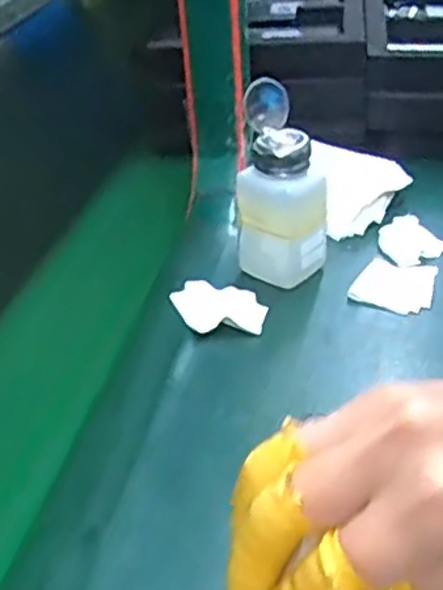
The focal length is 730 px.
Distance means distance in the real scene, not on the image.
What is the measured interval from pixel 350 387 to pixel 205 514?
0.457 ft

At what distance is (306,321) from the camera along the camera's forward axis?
0.527 m

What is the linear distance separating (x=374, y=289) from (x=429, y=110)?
24.9 centimetres

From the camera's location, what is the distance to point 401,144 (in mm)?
723

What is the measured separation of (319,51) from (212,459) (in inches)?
17.39

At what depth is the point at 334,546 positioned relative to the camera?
20.1 cm

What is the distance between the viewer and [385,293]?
20.98 inches

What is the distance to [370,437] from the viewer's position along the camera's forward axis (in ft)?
0.686

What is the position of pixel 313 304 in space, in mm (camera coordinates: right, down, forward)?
(68, 7, 542)

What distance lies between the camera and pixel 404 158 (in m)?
0.722

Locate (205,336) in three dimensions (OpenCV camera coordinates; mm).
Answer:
(-10, 30, 507)

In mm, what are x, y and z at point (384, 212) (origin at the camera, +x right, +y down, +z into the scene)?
(141, -69, 640)

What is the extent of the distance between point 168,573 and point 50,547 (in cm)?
6.4

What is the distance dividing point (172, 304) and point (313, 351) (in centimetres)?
10.9

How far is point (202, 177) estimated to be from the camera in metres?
0.651

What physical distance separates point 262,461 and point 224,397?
0.778 feet

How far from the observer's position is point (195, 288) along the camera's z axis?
21.63 inches

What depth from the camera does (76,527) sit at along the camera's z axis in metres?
0.378
